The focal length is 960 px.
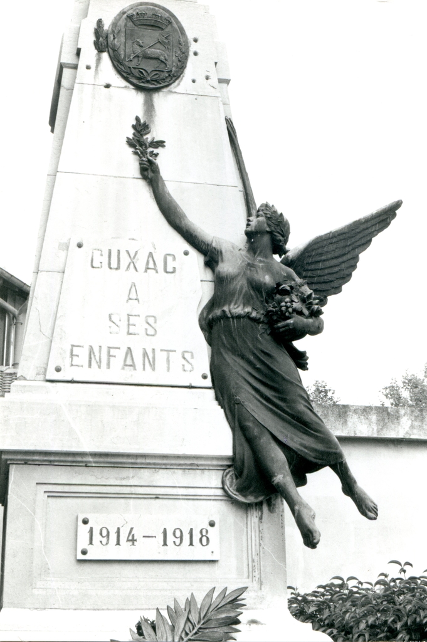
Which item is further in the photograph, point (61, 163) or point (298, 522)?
point (61, 163)

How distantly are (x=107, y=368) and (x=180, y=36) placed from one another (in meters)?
3.10

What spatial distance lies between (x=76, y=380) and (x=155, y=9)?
11.3 ft

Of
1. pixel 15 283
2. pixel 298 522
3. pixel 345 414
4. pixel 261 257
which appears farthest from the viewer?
pixel 15 283

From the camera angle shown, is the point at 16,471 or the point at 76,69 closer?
the point at 16,471

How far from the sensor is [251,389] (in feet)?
24.2

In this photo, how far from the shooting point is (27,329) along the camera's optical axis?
24.7 ft

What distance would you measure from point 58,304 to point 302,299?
1909 mm

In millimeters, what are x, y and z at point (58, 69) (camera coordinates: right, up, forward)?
(-1368, 2224, 8492)

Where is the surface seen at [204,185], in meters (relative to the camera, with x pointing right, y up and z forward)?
(-0.08, 1.14, 8.14)

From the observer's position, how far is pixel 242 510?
7.18m

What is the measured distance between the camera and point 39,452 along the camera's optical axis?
695 centimetres

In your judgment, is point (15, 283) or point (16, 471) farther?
point (15, 283)

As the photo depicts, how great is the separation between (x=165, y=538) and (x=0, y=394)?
4.25 meters

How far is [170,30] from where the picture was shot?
843 cm

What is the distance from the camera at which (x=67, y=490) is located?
6969mm

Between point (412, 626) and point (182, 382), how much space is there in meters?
3.03

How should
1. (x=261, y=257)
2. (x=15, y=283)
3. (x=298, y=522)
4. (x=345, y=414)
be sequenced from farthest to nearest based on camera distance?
(x=15, y=283)
(x=345, y=414)
(x=261, y=257)
(x=298, y=522)

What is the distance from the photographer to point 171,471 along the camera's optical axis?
715 cm

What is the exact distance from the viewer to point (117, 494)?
7016mm

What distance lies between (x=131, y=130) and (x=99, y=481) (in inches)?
119

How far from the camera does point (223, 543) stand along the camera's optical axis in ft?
23.2

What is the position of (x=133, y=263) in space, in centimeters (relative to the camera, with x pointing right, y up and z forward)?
(-65, 47, 776)
